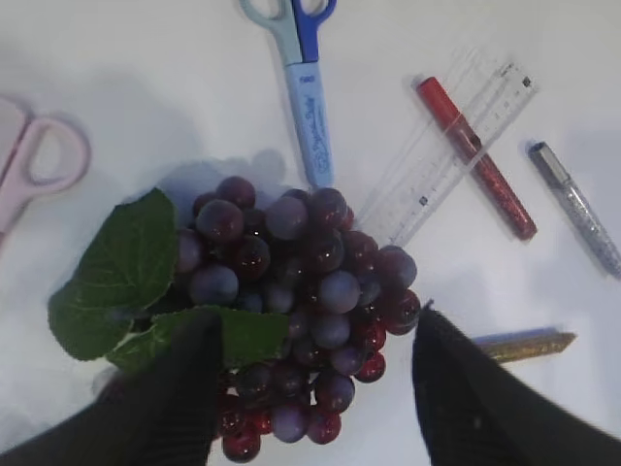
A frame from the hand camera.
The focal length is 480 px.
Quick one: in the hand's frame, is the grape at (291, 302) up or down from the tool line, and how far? Down 1.6 inches
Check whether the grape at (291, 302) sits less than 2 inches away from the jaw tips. No
